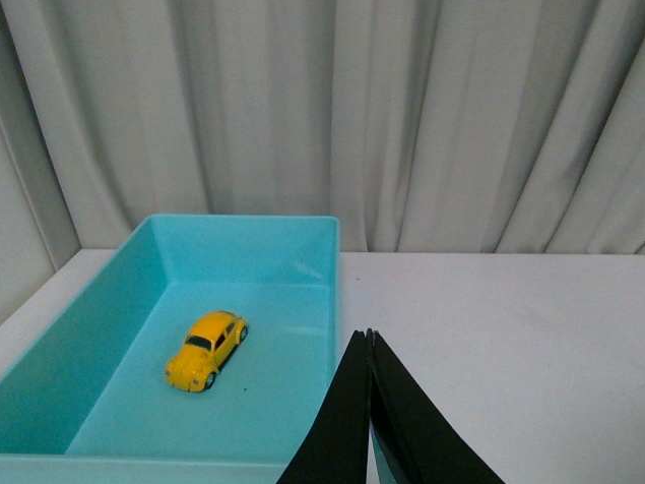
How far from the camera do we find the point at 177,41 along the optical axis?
459 millimetres

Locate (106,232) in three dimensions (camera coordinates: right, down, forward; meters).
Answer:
(-0.328, -0.015, 0.612)

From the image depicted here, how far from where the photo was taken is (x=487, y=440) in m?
0.36

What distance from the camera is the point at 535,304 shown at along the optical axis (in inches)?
20.84

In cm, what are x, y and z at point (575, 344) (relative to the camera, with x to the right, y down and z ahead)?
(29.7, 12.0, 47.0)

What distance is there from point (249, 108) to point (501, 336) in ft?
1.35

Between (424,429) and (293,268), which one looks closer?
(424,429)

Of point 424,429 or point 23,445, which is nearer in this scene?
point 424,429

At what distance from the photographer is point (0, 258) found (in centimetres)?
49.3

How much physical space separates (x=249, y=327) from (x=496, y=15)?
1.458ft

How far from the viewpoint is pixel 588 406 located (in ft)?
1.30

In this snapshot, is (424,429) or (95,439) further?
(95,439)

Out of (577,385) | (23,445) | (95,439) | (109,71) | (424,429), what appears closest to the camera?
(424,429)

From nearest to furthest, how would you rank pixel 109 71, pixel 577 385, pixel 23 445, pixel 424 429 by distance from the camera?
pixel 424 429, pixel 23 445, pixel 577 385, pixel 109 71

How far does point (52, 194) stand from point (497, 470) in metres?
0.63

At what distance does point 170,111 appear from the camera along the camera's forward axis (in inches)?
19.58

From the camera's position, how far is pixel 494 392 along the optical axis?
1.343 ft

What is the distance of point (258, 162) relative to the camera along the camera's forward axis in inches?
21.42

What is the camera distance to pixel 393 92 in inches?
19.50

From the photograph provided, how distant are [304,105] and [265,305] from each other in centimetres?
25.7

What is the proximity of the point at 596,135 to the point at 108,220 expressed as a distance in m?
0.69

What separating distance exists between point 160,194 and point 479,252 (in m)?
0.48

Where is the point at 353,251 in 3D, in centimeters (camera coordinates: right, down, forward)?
(4.9, 1.5, 63.2)
